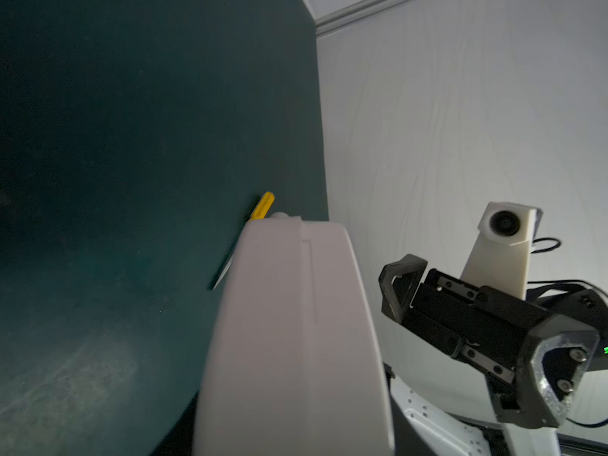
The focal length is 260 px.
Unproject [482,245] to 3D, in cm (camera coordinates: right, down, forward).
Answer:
(17.3, 1.6, 25.5)

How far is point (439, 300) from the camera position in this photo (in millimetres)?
261

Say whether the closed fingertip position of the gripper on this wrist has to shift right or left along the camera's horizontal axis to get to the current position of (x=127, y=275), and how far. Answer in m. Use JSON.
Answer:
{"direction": "left", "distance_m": 0.131}

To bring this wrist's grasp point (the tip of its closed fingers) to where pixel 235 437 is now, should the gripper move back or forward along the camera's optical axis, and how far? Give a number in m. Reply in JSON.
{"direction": "back", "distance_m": 0.046}

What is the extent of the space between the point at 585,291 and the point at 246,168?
360 millimetres

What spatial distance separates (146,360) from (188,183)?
149 mm

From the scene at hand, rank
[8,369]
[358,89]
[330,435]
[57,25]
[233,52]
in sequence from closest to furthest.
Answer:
[330,435] < [8,369] < [57,25] < [233,52] < [358,89]

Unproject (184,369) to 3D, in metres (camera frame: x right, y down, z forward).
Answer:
(-0.112, 0.124, 0.237)

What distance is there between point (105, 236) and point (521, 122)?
2.394 ft

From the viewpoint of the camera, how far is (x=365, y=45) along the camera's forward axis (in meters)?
0.647

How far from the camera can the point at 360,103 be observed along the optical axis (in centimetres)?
66.4

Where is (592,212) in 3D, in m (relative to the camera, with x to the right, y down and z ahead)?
(0.557, -0.027, 0.514)

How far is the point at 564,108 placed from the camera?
20.32 inches

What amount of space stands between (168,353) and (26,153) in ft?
0.557

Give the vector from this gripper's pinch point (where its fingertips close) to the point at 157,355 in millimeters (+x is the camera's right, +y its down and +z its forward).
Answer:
(-120, 52, 115)

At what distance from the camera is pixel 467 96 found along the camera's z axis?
576 mm

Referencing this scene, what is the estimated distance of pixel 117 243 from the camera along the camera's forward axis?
0.184 meters

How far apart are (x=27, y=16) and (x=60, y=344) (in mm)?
184

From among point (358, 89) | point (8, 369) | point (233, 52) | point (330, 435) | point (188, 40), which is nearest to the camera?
point (330, 435)

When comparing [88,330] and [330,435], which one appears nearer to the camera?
[330,435]

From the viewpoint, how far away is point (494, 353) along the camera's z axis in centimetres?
22.6

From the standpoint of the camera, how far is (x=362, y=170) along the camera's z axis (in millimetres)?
679

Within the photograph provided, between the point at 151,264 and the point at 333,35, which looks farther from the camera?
the point at 333,35

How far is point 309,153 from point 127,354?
47.2 cm

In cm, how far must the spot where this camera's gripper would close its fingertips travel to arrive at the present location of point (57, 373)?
15.9

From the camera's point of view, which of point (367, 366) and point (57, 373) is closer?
point (367, 366)

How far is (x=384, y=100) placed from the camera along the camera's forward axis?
0.642m
